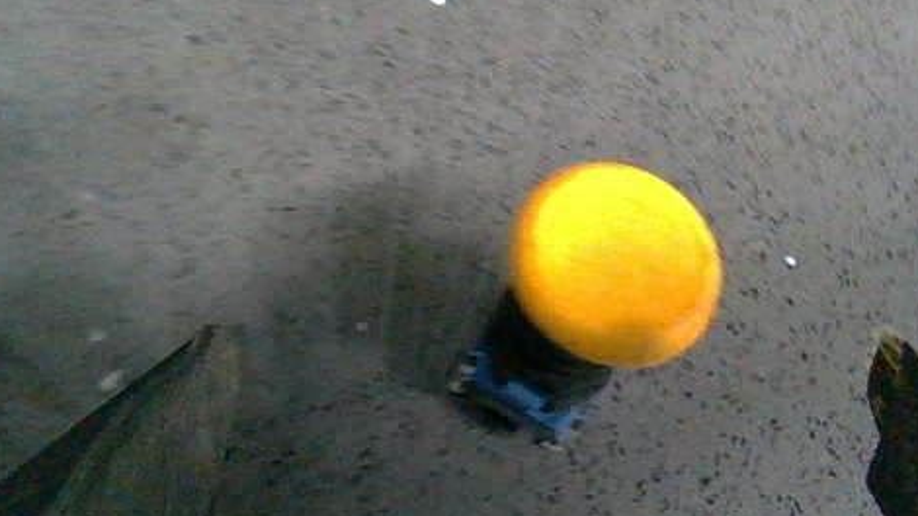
am I lined up on the yellow button at (x=618, y=274) to within 4 centimetres
True or false?
=> true
What is the forward (approach-axis) distance from the jaw tips to the yellow button at (x=618, y=274)? Tell me briefly.
=> 2.7 centimetres or so.
